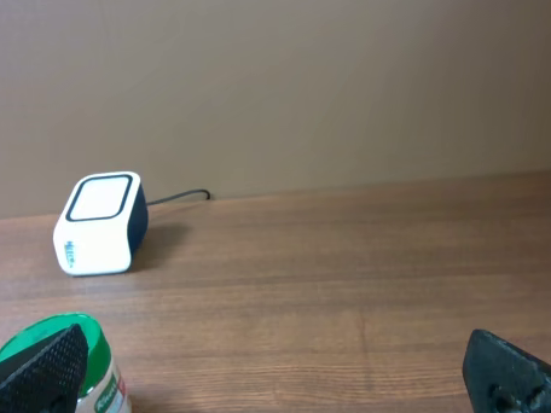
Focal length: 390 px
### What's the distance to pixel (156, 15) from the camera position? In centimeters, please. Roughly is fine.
About 52 centimeters.

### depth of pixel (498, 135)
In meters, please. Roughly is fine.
The depth is 0.60 meters.

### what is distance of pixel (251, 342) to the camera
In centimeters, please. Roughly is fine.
About 35 centimeters.

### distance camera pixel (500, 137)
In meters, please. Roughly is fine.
Roughly 0.60 meters from the viewpoint.

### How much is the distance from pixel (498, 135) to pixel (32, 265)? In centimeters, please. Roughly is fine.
Around 69 centimeters.

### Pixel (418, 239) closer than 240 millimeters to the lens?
no

